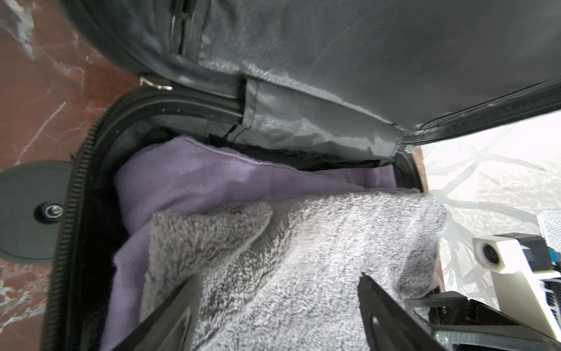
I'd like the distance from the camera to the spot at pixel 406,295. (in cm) Approximately 23.3 cm.
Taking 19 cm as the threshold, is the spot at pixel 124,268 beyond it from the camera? No.
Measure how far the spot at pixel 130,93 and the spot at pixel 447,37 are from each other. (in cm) Approximately 18.7 cm.
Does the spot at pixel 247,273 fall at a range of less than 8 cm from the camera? No.
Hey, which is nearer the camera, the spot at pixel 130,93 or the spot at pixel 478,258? The spot at pixel 130,93 is the nearer one.
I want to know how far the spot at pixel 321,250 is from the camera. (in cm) Estimated at 14.7 cm.
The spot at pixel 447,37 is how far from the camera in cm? The depth is 12.4 cm.
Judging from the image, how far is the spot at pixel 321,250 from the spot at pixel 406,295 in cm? About 16.8 cm.
